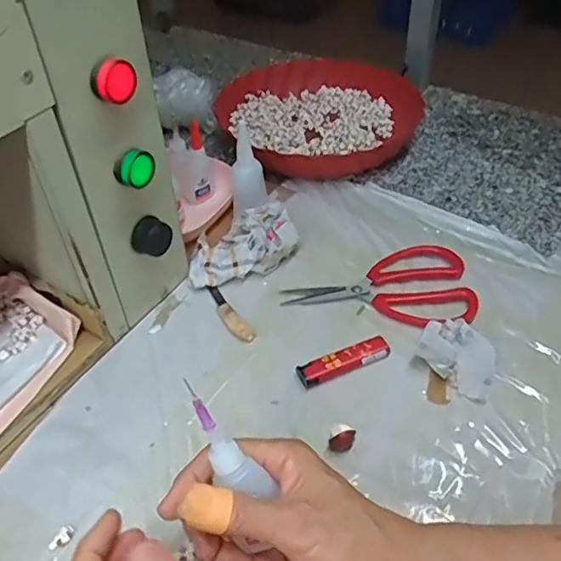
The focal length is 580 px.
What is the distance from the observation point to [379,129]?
74.6 centimetres

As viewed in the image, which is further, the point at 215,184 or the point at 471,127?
the point at 471,127

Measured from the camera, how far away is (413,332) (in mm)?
478

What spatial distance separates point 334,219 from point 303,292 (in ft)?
0.373

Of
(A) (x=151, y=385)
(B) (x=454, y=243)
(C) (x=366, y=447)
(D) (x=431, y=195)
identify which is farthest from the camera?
(D) (x=431, y=195)

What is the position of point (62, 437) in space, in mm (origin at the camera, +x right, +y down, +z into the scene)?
(-161, 116, 426)

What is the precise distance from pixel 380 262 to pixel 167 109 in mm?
364

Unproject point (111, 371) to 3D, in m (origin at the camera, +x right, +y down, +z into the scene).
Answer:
(-0.137, 0.073, 0.469)

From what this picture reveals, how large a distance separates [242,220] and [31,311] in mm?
213

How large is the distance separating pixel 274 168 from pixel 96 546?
457mm

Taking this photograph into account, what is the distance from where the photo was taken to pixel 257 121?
29.48 inches

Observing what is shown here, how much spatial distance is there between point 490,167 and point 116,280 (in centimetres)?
46.1

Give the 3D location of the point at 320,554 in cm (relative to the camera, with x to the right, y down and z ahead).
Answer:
(1.9, 13.2, 27.9)

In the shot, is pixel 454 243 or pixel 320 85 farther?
pixel 320 85

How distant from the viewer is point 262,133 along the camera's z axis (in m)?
0.730

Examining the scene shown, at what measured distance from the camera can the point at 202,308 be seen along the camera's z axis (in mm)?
519

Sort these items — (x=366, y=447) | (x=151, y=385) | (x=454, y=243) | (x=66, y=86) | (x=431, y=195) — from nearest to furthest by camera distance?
(x=66, y=86) < (x=366, y=447) < (x=151, y=385) < (x=454, y=243) < (x=431, y=195)

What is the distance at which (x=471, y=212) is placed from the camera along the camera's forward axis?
627mm

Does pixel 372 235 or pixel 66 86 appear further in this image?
pixel 372 235

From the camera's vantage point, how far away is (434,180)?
0.667 meters

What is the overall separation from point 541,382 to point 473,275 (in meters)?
0.124

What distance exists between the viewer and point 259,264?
0.541 meters

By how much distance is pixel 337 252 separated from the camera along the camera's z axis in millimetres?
570
